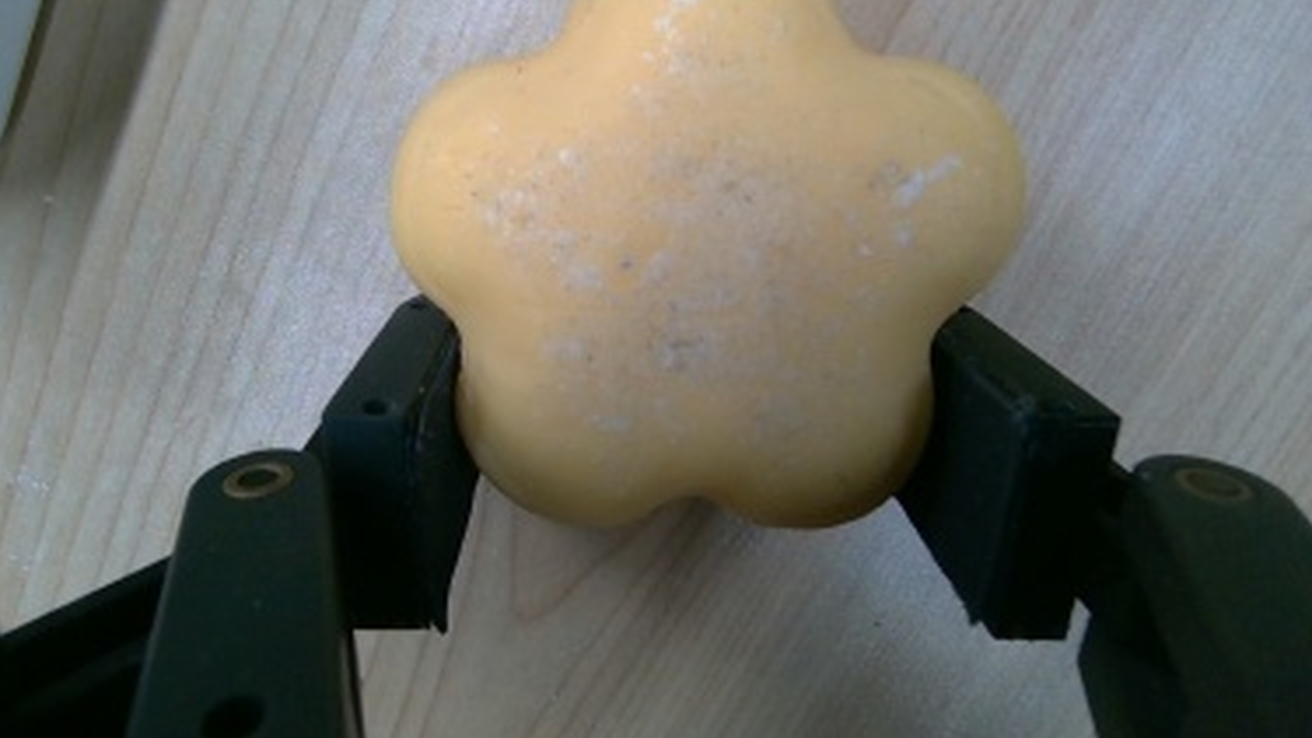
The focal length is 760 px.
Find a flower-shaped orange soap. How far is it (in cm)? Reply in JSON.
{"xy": [708, 204], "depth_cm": 6.1}
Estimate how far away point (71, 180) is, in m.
0.106
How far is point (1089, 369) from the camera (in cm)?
10.4
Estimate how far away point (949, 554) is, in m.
0.073
